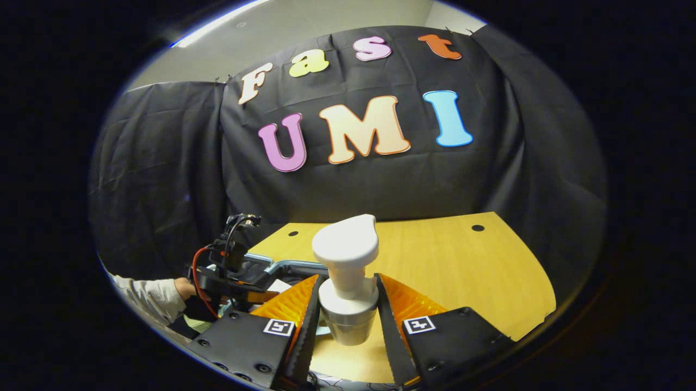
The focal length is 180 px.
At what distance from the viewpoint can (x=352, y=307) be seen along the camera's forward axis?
0.304 feet

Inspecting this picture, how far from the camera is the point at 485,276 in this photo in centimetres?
32.1

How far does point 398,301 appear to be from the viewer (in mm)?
92

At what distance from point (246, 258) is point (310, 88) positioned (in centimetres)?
95.8

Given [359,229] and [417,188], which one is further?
[417,188]

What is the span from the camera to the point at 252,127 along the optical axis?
0.848 meters

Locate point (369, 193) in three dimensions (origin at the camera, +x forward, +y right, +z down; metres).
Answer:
(0.811, 0.096, -0.034)

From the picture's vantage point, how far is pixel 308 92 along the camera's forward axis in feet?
2.380

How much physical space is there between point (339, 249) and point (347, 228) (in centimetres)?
1.8

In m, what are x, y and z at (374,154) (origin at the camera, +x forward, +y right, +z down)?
(0.744, 0.113, -0.230)

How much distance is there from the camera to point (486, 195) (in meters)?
0.643

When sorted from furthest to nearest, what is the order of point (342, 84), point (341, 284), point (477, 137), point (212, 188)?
point (212, 188), point (342, 84), point (477, 137), point (341, 284)

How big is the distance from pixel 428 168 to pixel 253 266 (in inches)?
32.76

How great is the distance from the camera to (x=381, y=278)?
0.126 meters

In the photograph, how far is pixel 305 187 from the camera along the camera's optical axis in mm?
888

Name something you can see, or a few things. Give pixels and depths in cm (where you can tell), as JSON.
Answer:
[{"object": "pale sleeve", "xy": [147, 296]}, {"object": "white pump bottle", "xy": [347, 283], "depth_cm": 8.8}]

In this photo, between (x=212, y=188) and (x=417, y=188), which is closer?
(x=417, y=188)

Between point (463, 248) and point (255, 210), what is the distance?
3.844ft
